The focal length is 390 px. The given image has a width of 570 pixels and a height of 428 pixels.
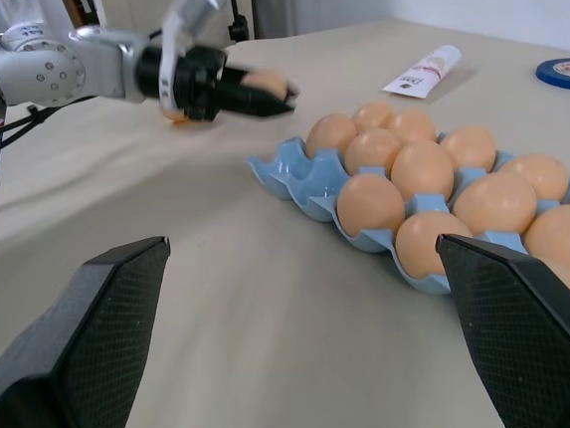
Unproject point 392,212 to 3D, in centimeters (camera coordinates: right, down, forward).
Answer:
(6.9, -0.1, 25.4)

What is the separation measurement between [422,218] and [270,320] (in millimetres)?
111

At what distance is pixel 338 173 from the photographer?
1.039ft

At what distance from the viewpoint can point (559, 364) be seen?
60 mm

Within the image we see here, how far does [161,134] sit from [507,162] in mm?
367

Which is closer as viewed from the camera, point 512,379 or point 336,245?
point 512,379

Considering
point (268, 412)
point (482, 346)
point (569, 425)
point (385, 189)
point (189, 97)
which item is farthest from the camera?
point (189, 97)

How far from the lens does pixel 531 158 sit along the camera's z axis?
27.8cm

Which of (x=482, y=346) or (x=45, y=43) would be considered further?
(x=45, y=43)

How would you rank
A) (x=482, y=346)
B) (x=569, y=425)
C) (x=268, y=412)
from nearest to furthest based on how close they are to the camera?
(x=569, y=425) → (x=482, y=346) → (x=268, y=412)

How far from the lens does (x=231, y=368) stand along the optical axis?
20.9cm

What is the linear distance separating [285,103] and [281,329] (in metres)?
0.198

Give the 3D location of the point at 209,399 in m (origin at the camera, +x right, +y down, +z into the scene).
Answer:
(-0.038, 0.093, 0.195)

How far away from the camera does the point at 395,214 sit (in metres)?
0.254

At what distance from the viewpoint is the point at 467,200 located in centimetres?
25.9

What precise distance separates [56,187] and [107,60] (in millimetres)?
140

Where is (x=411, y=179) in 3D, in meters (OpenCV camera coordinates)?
(0.091, -0.025, 0.282)

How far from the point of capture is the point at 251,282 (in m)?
0.260

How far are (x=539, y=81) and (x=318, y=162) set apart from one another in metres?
0.401

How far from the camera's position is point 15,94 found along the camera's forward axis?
0.314 meters

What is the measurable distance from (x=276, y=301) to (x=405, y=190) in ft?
0.398

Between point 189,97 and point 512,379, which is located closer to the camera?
point 512,379

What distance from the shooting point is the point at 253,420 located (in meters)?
0.184
